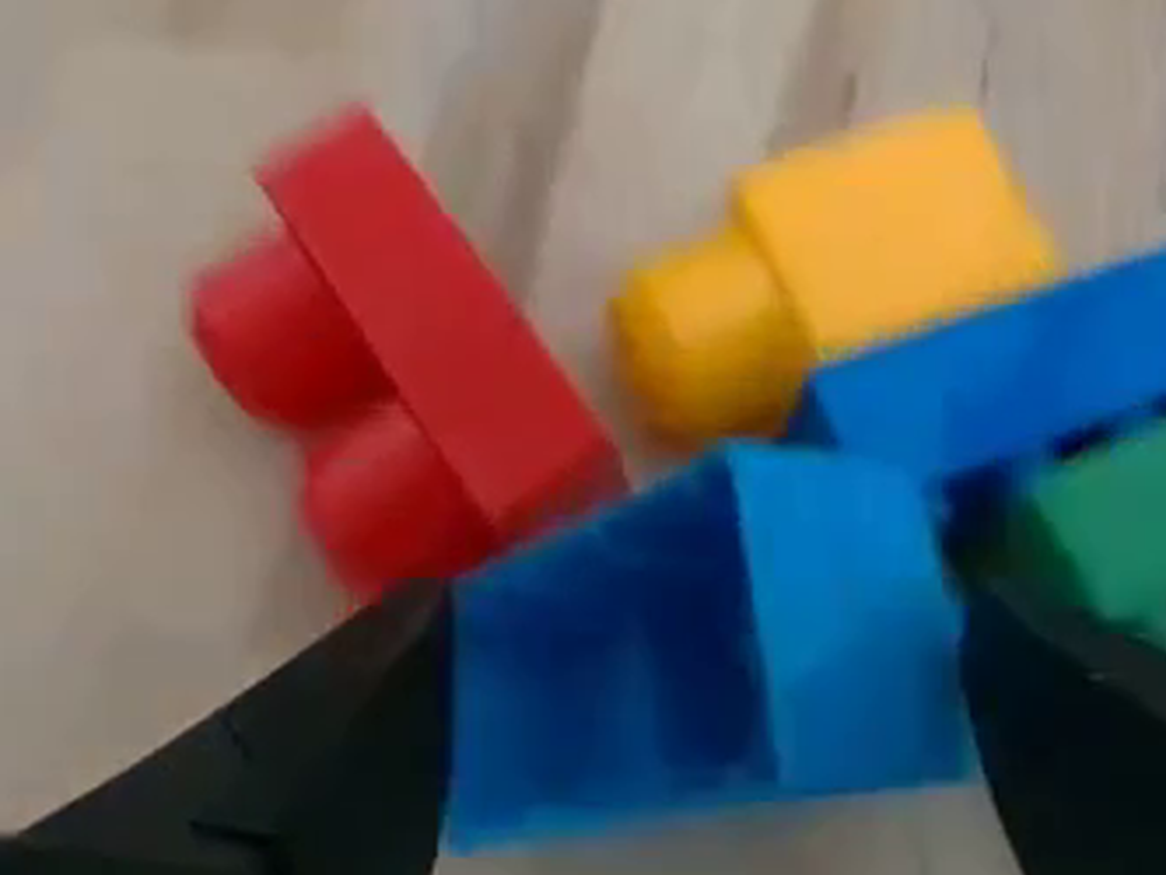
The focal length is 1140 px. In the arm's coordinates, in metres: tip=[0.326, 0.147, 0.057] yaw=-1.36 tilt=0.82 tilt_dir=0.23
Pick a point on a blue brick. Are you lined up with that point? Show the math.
Blue brick: pixel (772, 565)
Spot straight below the gripper: (718, 621)
Gap right in the picture ~ 0.004 m
Gap up in the picture ~ 0.004 m
Picture right, in the arm's axes = (cos(yaw), sin(yaw)) = (cos(-1.36), sin(-1.36)) = (0.209, -0.978)
Picture up, in the arm's axes = (-sin(yaw), cos(yaw)) = (0.978, 0.209)
Move = gap right * picture right + gap up * picture up = 0.004 * (0.209, -0.978) + 0.004 * (0.978, 0.209) = (0.005, -0.003) m
New position = tip + move = (0.326, 0.147) + (0.005, -0.003) = (0.331, 0.144) m
Distance to move = sqrt(0.005**2 + (-0.003)**2) = 0.006 m
Lined up (within 0.02 m)? 0.006 < 0.02, so yes
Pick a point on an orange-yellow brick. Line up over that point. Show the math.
Orange-yellow brick: pixel (880, 232)
Spot straight below the gripper: (718, 621)
Gap right in the picture ~ 0.025 m
Gap up in the picture ~ 0.061 m
Picture right, in the arm's axes = (cos(yaw), sin(yaw)) = (cos(-1.36), sin(-1.36)) = (0.209, -0.978)
Picture up, in the arm's axes = (-sin(yaw), cos(yaw)) = (0.978, 0.209)
Move = gap right * picture right + gap up * picture up = 0.025 * (0.209, -0.978) + 0.061 * (0.978, 0.209) = (0.065, -0.012) m
New position = tip + move = (0.326, 0.147) + (0.065, -0.012) = (0.391, 0.135) m
Distance to move = sqrt(0.065**2 + (-0.012)**2) = 0.066 m
Lined up already (within 0.02 m)? 0.066 >= 0.02, so no
